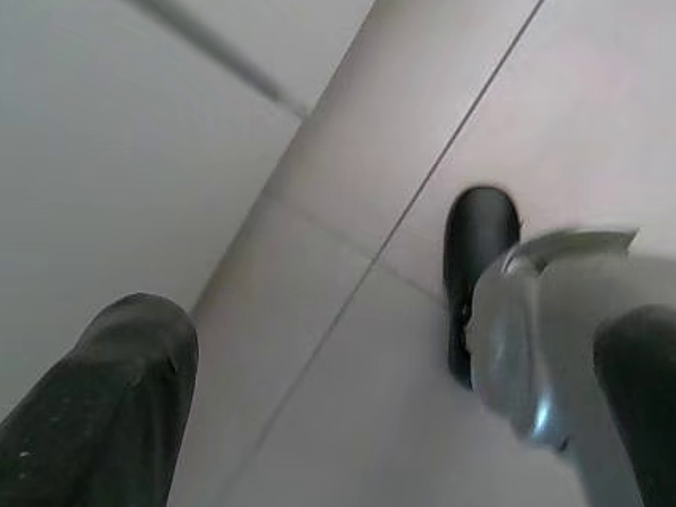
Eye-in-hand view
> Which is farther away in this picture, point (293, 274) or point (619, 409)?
Point (293, 274)
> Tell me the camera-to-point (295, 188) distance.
~62.6 cm
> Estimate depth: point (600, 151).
~59.2 cm
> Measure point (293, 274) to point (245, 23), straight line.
~30.8 cm
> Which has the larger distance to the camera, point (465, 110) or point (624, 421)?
Point (465, 110)
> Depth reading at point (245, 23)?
~36.3 cm
